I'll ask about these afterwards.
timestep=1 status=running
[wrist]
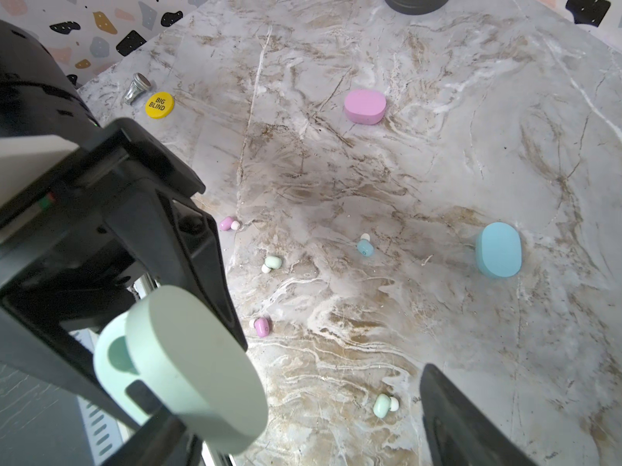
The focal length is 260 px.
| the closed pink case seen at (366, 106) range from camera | 36.6 cm. |
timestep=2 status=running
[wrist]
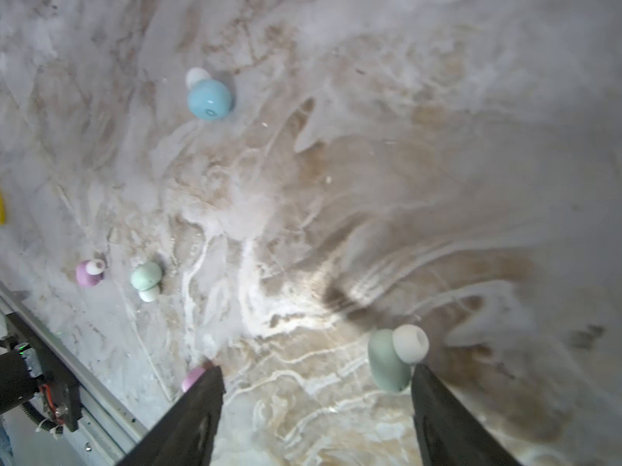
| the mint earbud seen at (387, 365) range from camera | 9.9 cm. |
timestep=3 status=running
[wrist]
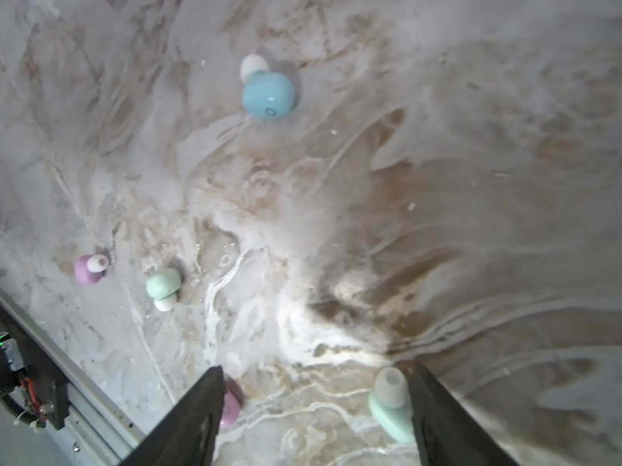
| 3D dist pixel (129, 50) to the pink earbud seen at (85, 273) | 14.5 cm. |
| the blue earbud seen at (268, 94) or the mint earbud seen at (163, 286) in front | The blue earbud. |
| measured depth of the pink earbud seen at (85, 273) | 19.3 cm. |
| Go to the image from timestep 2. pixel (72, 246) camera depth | 25.2 cm. |
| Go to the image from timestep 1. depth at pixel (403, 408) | 28.1 cm. |
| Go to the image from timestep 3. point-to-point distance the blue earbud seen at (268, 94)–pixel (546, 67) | 8.7 cm. |
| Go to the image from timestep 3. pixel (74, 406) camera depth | 28.6 cm. |
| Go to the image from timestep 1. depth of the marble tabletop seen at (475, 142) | 35.1 cm. |
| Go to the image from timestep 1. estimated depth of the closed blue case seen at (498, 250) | 28.6 cm. |
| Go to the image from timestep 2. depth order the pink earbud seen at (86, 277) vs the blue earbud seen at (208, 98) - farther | The pink earbud. |
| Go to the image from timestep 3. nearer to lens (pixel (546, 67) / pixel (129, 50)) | Pixel (546, 67). |
